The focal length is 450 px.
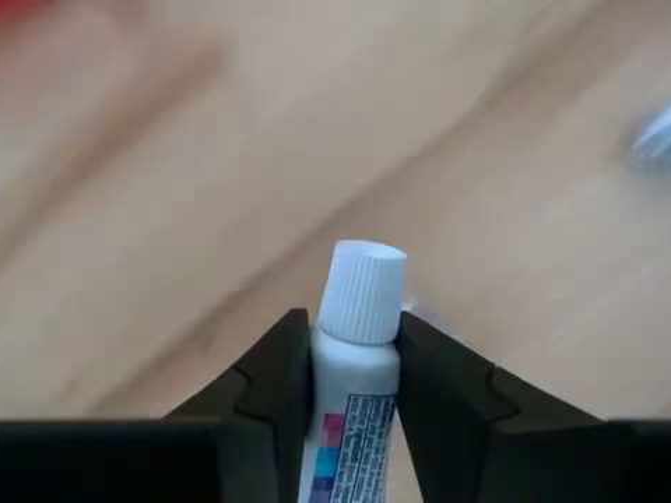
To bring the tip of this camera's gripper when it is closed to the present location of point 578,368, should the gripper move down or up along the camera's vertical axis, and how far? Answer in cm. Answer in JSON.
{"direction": "down", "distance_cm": 2.1}

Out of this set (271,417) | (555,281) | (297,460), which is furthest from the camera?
(555,281)

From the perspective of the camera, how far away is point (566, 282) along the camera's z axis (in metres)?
0.165

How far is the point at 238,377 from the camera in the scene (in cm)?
7.1

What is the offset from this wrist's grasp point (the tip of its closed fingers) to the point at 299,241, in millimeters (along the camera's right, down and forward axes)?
(-17, -24, 59)

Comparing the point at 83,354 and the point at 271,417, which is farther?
the point at 83,354

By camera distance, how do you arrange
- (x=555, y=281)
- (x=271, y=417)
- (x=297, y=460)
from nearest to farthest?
(x=271, y=417) → (x=297, y=460) → (x=555, y=281)

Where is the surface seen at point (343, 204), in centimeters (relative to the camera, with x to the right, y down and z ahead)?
(0.2, -1.7, 16.8)

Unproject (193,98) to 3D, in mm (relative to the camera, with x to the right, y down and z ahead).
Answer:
(-55, -59, 170)

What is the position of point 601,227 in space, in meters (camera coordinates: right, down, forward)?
(0.094, -0.009, 0.165)

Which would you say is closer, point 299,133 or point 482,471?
point 482,471

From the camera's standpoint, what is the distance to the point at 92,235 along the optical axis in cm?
17.1

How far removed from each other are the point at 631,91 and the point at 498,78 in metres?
0.046

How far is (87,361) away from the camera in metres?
0.171

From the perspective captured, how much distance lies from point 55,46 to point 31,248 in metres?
0.080

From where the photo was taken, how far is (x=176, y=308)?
17.0cm

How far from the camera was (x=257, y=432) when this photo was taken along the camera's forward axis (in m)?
0.055

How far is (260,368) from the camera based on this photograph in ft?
0.245

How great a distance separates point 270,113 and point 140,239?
69mm

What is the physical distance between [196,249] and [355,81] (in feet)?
0.284

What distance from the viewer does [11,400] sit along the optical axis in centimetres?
17.1

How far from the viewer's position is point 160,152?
17.1 cm

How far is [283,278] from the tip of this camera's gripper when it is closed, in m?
0.064

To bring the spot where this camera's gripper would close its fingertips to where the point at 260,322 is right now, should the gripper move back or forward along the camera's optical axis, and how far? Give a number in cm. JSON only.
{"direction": "forward", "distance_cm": 5.9}

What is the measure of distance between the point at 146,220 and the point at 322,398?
116 mm

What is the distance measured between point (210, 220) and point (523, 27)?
134 mm
